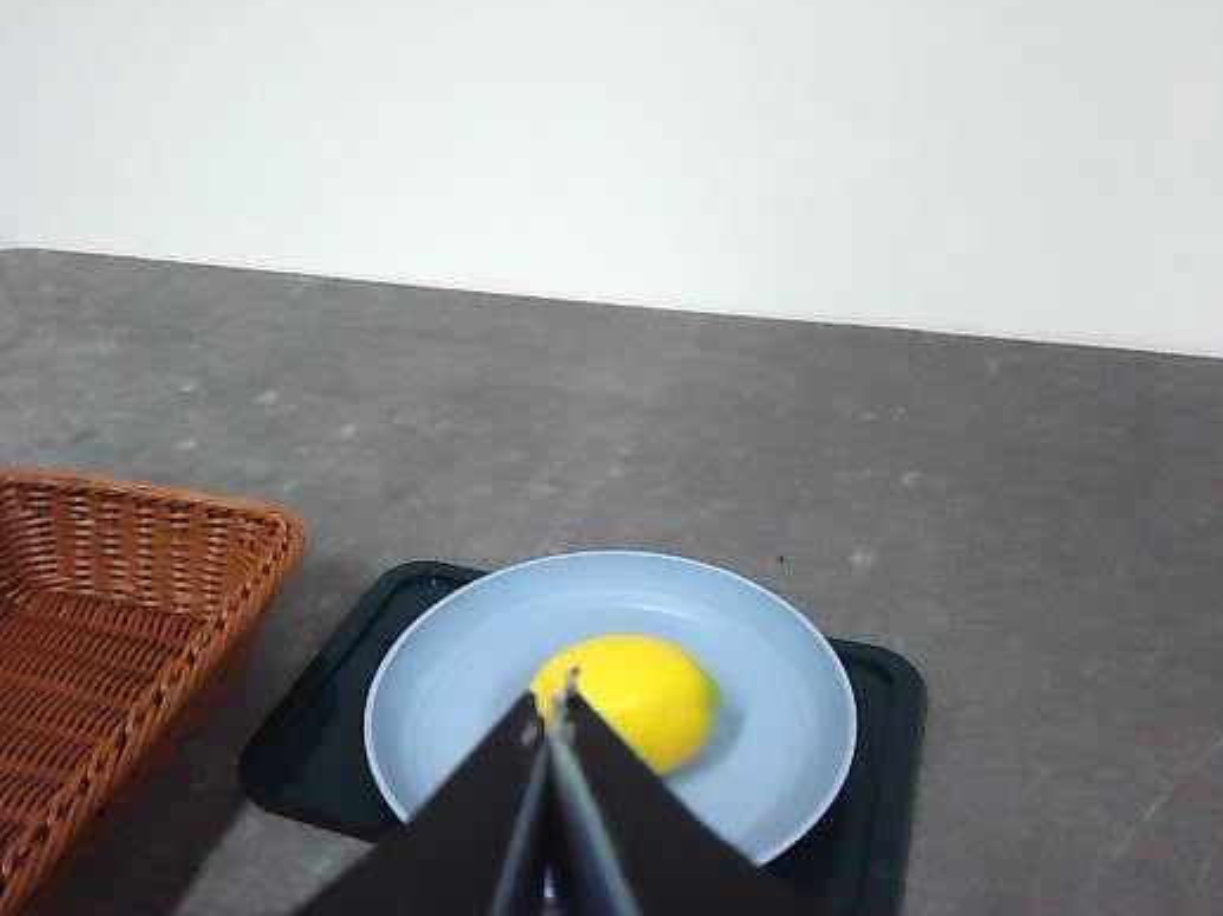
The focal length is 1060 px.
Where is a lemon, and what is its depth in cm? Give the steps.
Position in the image: (654, 694)
Edges: (557, 655), (708, 729)
Size in pixels = √((708 - 557)² + (729 - 655)²) = 168 px
Real size ≈ 6.5 cm
Depth = focal length × real size / size in pixels = 1060 × 6.5 / 168 = 41.0 cm
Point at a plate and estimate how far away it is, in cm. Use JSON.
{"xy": [774, 760], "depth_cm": 43.2}
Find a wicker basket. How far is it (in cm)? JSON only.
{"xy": [13, 661], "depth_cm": 50.0}
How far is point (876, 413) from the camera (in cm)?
66.5
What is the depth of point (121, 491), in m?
0.52
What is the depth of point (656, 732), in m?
0.40
